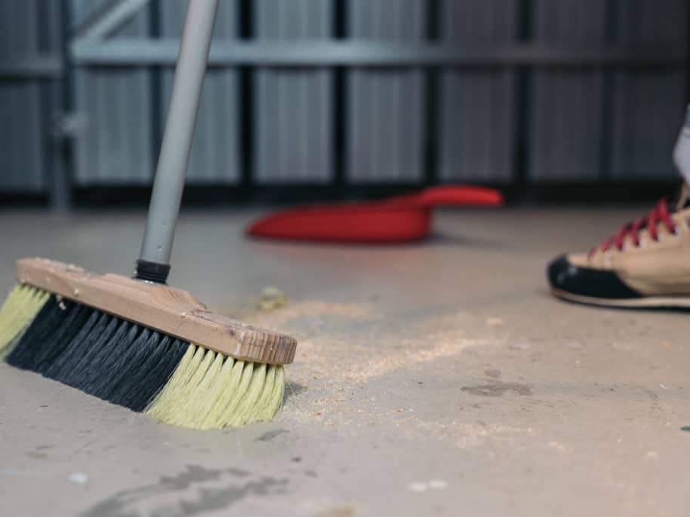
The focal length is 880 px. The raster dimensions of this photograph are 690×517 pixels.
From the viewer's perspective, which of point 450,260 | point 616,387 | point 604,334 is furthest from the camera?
point 450,260

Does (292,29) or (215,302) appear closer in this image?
(215,302)

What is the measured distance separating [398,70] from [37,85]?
4.03 feet

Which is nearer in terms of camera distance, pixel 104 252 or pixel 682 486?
pixel 682 486

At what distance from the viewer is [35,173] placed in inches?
119

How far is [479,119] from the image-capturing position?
3.06m

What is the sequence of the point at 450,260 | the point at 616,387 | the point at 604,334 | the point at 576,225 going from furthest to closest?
the point at 576,225 > the point at 450,260 > the point at 604,334 > the point at 616,387

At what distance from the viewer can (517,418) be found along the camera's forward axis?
92cm

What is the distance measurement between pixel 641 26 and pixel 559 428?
2489 millimetres

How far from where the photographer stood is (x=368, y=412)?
0.94m

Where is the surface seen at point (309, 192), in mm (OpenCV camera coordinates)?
(-128, -236, 3165)

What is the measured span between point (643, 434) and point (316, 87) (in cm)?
227

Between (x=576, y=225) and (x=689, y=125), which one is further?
(x=576, y=225)

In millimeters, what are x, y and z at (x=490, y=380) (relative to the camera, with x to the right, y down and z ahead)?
(174, 146, 1057)

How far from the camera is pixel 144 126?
2932mm

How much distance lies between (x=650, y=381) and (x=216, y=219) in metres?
1.90

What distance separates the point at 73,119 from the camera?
292 centimetres

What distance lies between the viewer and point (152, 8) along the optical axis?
9.49 ft

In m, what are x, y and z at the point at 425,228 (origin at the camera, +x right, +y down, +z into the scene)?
(0.21, -0.08, 2.26)

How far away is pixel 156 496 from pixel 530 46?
259cm

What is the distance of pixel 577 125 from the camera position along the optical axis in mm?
3078

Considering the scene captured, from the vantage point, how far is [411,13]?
299 centimetres

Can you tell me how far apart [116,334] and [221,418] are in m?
0.21
